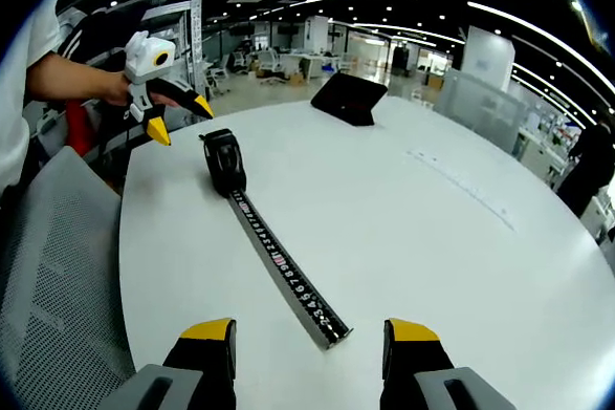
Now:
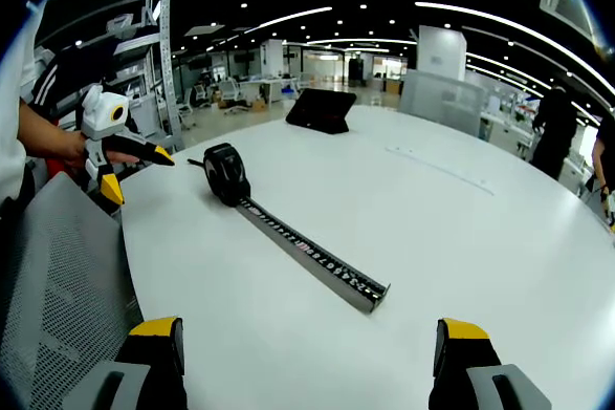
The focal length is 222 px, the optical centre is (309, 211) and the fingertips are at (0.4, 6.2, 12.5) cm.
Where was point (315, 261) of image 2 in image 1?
[286, 281]
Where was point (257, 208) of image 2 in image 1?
[247, 204]
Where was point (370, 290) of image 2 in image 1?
[332, 328]
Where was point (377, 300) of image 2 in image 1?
[337, 339]
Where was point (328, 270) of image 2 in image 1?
[296, 293]
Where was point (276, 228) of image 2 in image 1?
[259, 232]
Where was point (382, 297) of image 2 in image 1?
[343, 337]
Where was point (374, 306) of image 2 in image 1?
[332, 345]
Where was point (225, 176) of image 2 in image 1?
[220, 166]
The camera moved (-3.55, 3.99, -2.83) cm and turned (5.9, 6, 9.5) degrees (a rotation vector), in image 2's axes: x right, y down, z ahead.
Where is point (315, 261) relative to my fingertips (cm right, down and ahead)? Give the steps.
In image 1: (286, 281)
Lens distortion: small
With the camera's turn undone = (286, 281) rotated by (-5.9, -6, -9.5) degrees = (275, 313)
Disparity in y = 313 - 261 = 52 px
Pixels from centre = 313 - 211 = 102 px
Depth = (focal length * move down - pixels from centre * move ahead) / disparity = (222 * 3.99 - 102 * (-2.83)) / 52 = (885.78 - (-288.66)) / 52 = 1174.44 / 52 = 22.6 cm
Right of the camera = (x - centre x) * depth / focal length = (315 - 309) * 22.6 / 222 = 0.6 cm
Down from the camera = (y - centre y) * depth / focal length = (261 - 211) * 22.6 / 222 = 5.1 cm
From the fingertips = (right, down, depth) - fingertips = (0.6, 5.1, 22.6) - (0.4, 6.2, 12.5) = (0.2, -1.1, 10.1) cm
Between the fingers? no
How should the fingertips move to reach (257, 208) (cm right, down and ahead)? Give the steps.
In image 1: (247, 204)
Lens distortion: small
With the camera's turn undone = (247, 204) rotated by (-5.9, -6, -9.5) degrees = (222, 240)
Disparity in x = 222 - 257 = -35 px
Pixels from centre = 222 - 309 = -87 px
Depth = (focal length * move right - pixels from centre * move ahead) / disparity = (222 * (-3.55) - (-87) * (-2.83)) / (-35) = (-788.1 - 246.21) / (-35) = -1034.31 / (-35) = 29.6 cm
Right of the camera ~ -7.1 cm
Down from the camera ~ -0.5 cm
From the fingertips = (right, down, depth) - fingertips = (-7.1, -0.5, 29.6) - (0.4, 6.2, 12.5) = (-7.5, -6.7, 17.1) cm
Between the fingers? no
